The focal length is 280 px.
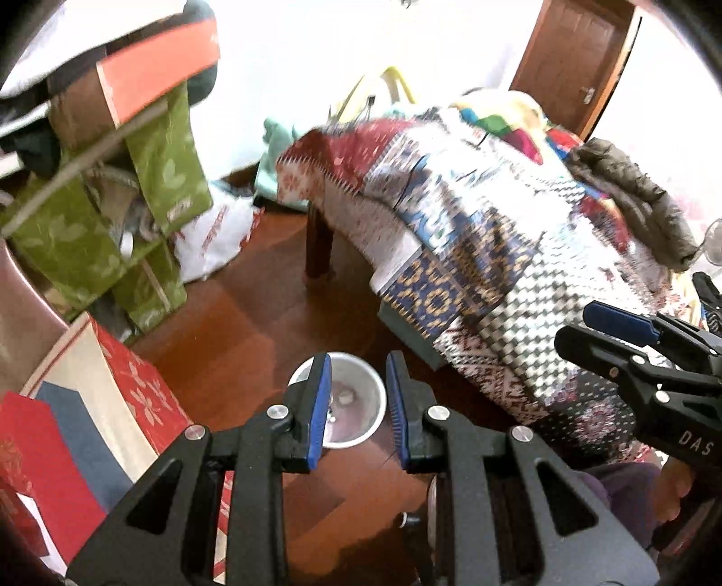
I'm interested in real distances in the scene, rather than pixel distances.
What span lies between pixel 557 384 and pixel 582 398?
0.065 meters

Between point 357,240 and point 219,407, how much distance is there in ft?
1.749

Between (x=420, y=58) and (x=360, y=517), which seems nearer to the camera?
(x=360, y=517)

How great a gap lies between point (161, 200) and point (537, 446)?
22.68 inches

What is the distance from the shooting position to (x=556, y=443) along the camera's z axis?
0.372 m

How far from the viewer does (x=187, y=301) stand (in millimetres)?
730

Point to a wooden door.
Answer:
(573,59)

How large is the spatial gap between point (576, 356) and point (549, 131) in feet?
3.888

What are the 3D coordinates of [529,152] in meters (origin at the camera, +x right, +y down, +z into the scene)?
(0.531, -0.436, 0.677)

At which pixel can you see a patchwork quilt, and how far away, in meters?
(497, 235), 0.403 meters

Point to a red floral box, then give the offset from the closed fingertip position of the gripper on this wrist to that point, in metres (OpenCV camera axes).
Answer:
(136, 388), offset (-0.405, 0.141, 0.221)

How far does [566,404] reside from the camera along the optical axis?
349 millimetres

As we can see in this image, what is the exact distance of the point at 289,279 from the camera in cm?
83.9

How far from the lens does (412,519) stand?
483 mm

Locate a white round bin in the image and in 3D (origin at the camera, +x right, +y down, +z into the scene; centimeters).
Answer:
(357, 406), at (-1.0, 27.0, 60.8)

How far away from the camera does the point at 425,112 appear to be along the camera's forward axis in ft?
2.174

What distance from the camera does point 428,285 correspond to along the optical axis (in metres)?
0.431

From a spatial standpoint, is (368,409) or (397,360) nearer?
(397,360)

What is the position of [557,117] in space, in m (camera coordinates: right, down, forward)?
(2.009, -1.767, 1.871)

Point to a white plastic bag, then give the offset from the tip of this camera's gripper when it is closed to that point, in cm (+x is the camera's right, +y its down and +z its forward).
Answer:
(217, 239), offset (-43.5, -18.9, 61.7)

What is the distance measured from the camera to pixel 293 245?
914mm

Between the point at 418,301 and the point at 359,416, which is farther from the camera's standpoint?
the point at 359,416
